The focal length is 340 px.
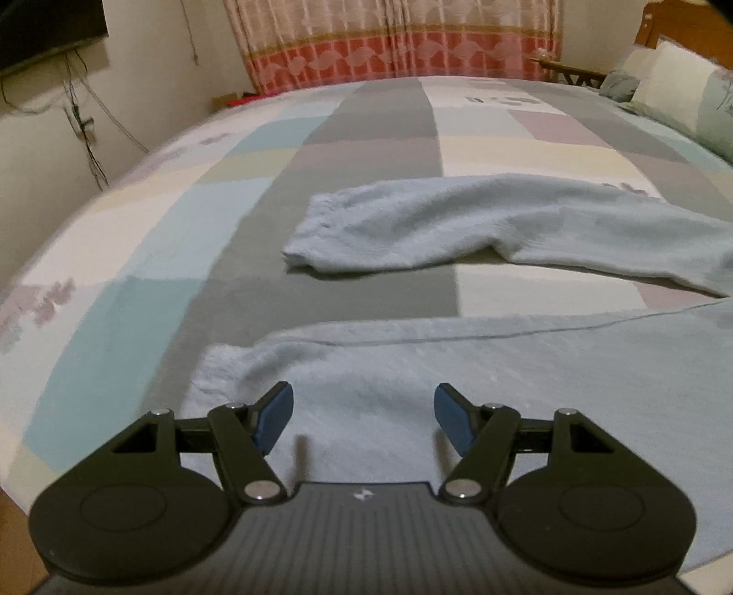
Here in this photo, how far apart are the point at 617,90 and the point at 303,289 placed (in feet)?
4.822

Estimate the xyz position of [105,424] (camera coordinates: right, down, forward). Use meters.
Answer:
(-0.206, 0.093, 0.206)

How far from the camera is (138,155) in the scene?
4.544ft

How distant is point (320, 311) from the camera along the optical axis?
0.259 meters

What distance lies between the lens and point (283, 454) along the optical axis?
18.2 cm

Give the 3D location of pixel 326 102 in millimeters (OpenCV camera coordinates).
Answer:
(-107, -601, 868)

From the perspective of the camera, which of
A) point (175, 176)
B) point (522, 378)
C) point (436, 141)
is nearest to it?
point (522, 378)

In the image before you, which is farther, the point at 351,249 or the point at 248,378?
the point at 351,249

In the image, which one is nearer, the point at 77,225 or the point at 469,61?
the point at 77,225

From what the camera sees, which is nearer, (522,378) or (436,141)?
(522,378)

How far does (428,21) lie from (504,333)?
239.7cm

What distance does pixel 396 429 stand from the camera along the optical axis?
0.185 m

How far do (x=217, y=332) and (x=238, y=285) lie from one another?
5.6 cm

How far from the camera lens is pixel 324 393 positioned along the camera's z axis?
0.208 metres

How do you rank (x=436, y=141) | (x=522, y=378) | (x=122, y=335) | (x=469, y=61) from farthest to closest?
(x=469, y=61) > (x=436, y=141) > (x=122, y=335) > (x=522, y=378)

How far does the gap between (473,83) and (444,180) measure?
3.016ft

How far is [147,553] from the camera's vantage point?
1.45 inches

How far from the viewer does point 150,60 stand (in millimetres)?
1296

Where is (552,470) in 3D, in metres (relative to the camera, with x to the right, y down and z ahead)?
(0.041, 0.035, 0.061)

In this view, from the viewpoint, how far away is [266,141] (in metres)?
0.641

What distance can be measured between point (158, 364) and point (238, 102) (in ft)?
5.122

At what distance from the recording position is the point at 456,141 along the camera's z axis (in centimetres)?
48.9

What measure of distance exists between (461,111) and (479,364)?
25.43 inches
